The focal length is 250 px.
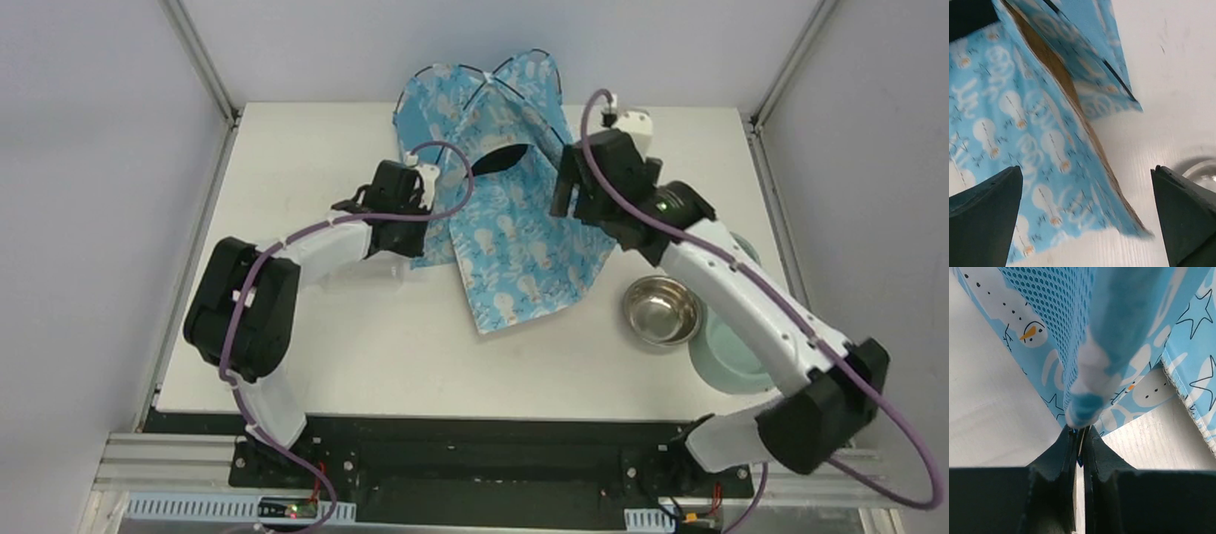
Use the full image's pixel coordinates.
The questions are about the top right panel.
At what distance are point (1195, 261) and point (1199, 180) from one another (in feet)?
0.924

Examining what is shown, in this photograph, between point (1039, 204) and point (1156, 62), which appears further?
point (1156, 62)

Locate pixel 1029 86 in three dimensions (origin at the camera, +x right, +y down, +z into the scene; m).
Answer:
(-0.074, -0.066, 0.349)

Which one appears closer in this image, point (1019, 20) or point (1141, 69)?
point (1019, 20)

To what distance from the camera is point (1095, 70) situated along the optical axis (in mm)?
281

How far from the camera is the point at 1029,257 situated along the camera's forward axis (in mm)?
374

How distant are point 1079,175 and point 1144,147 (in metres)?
0.116

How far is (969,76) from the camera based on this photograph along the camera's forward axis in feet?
1.181

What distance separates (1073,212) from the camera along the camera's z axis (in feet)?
1.030

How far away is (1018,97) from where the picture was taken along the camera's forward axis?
1.155 feet

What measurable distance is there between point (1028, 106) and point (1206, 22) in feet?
1.003

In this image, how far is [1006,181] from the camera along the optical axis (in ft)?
0.385

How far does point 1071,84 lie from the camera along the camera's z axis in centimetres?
30.7

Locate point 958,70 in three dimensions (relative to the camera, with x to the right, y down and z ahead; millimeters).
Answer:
(-180, -91, 362)

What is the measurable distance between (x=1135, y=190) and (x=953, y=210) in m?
0.317

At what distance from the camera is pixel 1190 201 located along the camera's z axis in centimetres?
9.2

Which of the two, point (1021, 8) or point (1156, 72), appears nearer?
point (1021, 8)

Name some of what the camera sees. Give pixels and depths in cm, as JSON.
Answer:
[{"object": "flat printed mat", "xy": [1019, 139], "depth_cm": 34.6}]
